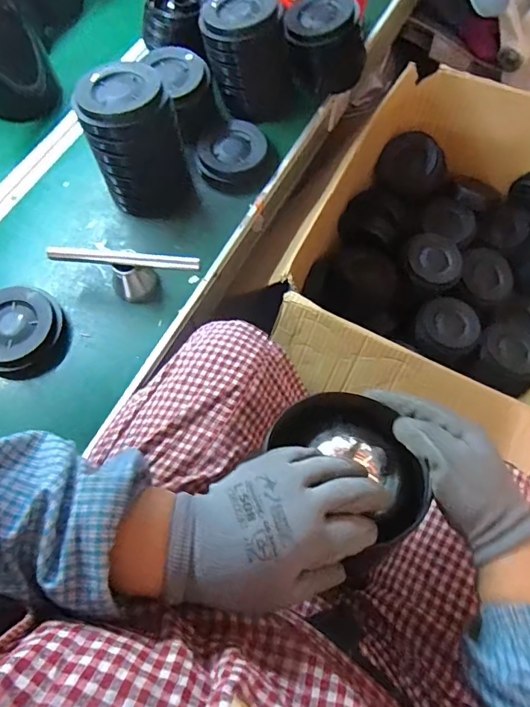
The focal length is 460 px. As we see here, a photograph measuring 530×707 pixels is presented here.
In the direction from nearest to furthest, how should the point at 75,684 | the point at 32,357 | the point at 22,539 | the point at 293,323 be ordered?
the point at 75,684
the point at 22,539
the point at 32,357
the point at 293,323

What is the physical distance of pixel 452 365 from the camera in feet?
2.907

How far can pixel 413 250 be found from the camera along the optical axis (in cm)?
90.7

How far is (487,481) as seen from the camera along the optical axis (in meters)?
0.321

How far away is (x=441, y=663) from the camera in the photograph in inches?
15.48

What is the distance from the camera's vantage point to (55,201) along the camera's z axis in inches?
27.96

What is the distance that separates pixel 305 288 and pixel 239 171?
0.242 metres

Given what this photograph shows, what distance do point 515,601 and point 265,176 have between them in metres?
0.625

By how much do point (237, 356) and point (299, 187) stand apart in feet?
1.845

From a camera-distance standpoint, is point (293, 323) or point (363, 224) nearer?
point (293, 323)

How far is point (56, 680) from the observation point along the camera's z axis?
216 mm

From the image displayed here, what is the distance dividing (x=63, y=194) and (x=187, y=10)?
37.7 cm

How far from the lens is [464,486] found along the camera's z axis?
0.326 meters

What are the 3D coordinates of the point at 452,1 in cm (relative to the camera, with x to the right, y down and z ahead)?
(47.7, -89.3, 117.9)

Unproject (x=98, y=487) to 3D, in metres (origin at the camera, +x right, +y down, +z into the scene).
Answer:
(-0.096, 0.077, 0.267)

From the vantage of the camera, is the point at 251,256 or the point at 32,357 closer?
the point at 32,357

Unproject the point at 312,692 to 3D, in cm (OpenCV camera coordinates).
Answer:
(2.7, 19.5, 26.7)

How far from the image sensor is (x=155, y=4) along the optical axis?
30.15 inches

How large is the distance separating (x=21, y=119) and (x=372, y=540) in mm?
875

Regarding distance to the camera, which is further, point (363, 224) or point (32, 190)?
point (363, 224)

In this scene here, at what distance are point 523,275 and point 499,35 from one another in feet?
1.933

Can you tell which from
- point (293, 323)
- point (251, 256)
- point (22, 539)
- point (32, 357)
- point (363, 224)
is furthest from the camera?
point (363, 224)

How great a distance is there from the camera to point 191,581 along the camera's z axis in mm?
271
